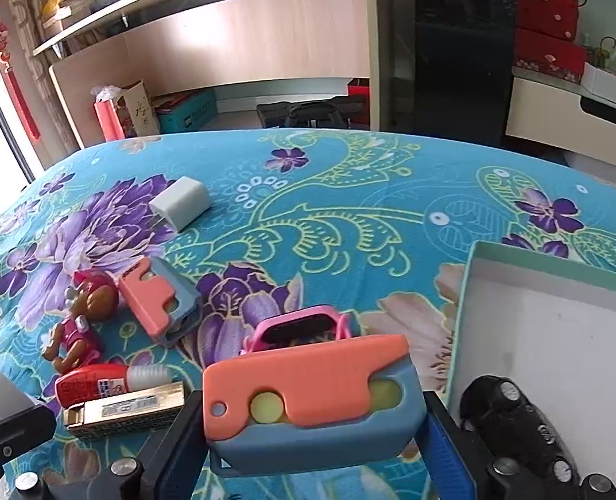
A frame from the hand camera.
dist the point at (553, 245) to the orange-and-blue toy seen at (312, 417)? 0.238 meters
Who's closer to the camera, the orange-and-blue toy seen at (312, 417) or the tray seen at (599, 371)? The orange-and-blue toy
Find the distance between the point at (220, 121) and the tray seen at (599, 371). 1.762 meters
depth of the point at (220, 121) 1.639 meters
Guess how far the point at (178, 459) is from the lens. 0.071 meters
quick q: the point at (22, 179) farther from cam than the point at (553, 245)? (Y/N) Y
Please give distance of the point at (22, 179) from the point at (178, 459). 1.871 meters
